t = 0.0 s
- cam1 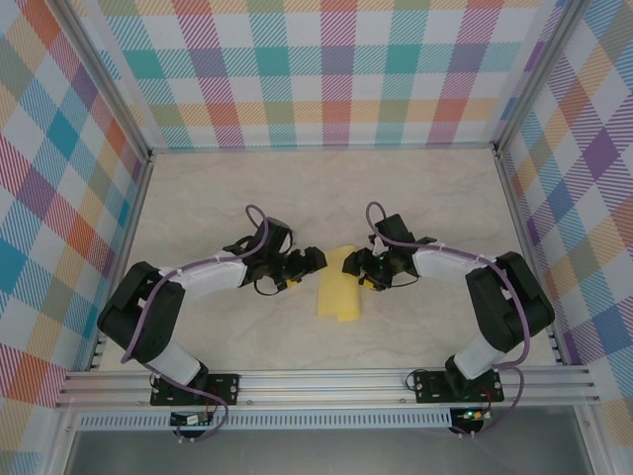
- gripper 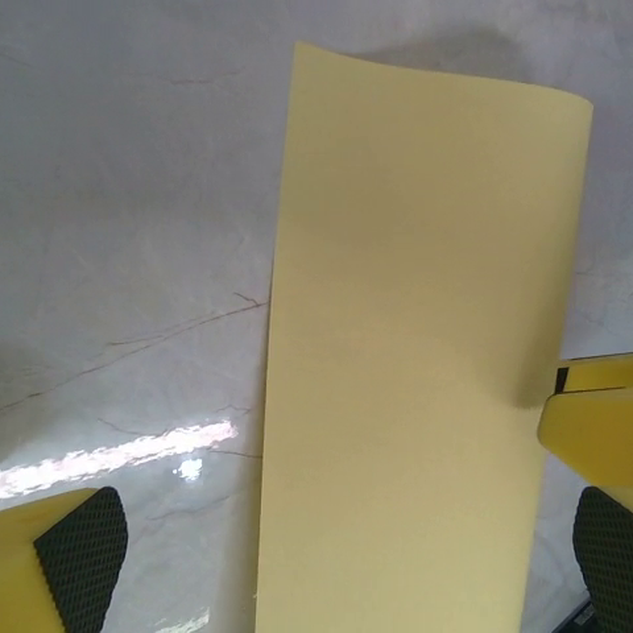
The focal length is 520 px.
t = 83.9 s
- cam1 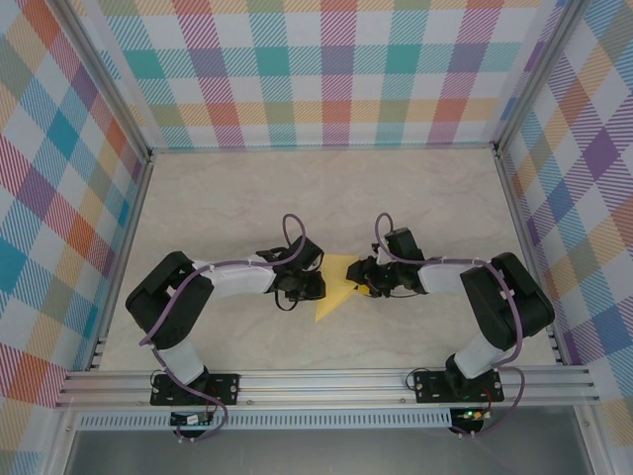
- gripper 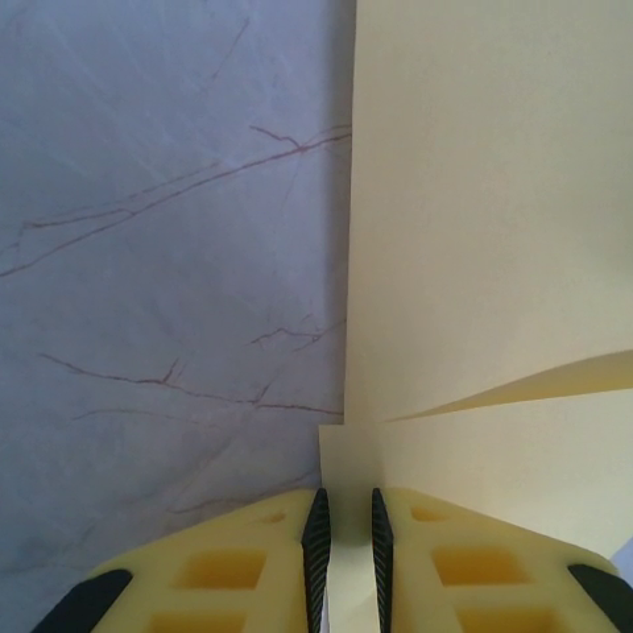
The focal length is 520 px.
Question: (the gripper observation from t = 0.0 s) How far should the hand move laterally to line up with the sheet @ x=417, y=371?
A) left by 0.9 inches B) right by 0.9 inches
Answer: B

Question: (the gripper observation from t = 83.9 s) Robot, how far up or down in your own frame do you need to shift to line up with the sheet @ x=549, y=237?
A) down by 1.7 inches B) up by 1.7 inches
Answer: B

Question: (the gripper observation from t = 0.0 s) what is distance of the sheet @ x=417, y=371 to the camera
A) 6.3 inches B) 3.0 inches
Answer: A

